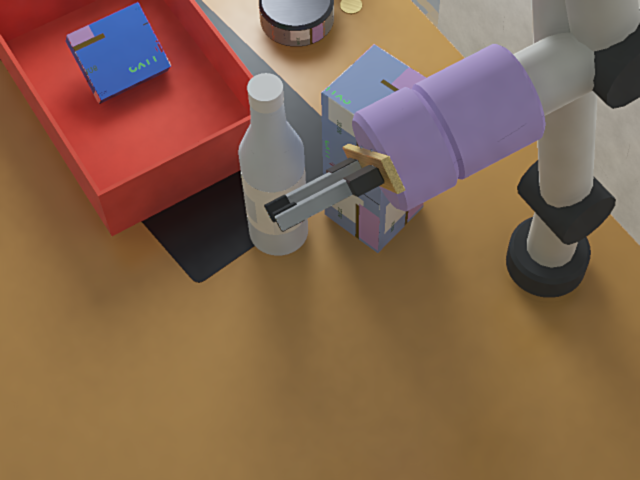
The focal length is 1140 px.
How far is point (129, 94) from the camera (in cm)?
125.0
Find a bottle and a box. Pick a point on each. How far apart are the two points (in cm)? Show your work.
Bottle: at (270, 166), depth ~ 101.7 cm
Box: at (118, 53), depth ~ 122.6 cm
Difference in the image plane ~ 21.9 cm
Depth difference = 122.6 - 101.7 = 20.9 cm
Straight-line distance = sqrt(difference in the image plane**2 + depth difference**2) = sqrt(21.9**2 + 20.9**2) = 30.3 cm
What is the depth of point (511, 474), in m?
1.023
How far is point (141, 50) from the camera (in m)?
1.232
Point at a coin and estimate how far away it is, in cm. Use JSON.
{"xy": [351, 6], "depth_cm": 131.3}
